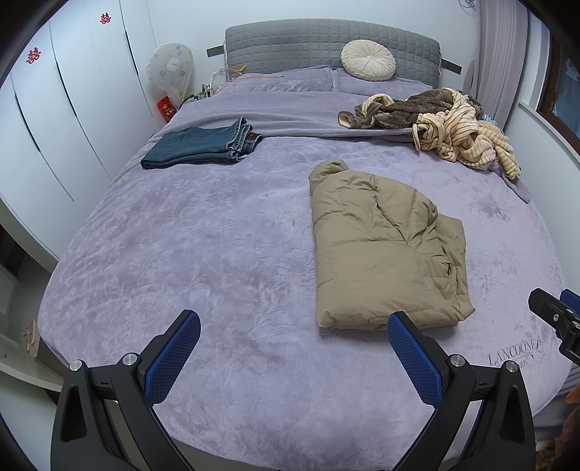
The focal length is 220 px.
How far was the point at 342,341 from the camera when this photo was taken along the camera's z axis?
1.175ft

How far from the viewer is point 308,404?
0.284 m

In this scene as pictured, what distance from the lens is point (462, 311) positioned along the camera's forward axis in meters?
0.267

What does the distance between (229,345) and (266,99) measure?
1091 mm

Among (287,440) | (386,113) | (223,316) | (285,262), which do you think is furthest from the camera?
(386,113)

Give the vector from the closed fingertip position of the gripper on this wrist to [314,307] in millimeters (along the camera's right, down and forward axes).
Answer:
(41, 74, 267)

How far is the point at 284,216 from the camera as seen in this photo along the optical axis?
1.679 ft

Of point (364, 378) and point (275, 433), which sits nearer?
point (275, 433)

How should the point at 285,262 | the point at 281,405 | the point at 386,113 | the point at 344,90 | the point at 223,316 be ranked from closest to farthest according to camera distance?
1. the point at 281,405
2. the point at 223,316
3. the point at 285,262
4. the point at 386,113
5. the point at 344,90

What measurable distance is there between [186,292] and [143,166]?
0.622 metres

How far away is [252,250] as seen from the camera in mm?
468

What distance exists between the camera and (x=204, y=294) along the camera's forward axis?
41.7 cm

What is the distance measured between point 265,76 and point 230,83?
25.0cm

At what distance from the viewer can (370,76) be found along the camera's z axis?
106.5 cm

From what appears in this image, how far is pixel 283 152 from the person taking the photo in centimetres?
67.9

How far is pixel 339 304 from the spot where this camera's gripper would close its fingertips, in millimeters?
202

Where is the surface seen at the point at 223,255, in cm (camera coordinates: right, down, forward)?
(-14.6, 1.8, 46.4)

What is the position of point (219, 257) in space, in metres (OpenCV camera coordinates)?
(-0.154, 0.021, 0.463)

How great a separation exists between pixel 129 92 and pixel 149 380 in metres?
2.205

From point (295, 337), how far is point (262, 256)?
0.178 m

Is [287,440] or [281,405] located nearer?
[287,440]

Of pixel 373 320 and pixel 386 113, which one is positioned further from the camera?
pixel 386 113

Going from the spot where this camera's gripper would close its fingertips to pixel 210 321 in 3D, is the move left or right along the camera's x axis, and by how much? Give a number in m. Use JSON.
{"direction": "left", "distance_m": 0.149}

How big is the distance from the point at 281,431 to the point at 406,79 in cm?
196.5

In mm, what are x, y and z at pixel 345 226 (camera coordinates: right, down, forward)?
(92, -36, 375)

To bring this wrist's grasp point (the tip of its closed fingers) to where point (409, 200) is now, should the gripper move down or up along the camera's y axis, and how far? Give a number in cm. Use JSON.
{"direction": "up", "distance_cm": 12.2}

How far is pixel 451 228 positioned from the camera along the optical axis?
0.370 metres
